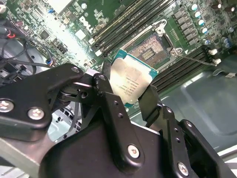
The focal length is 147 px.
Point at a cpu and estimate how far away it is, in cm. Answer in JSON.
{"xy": [133, 82], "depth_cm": 14.7}
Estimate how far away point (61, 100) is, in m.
0.099
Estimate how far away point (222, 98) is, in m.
0.215
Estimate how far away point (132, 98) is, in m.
0.155
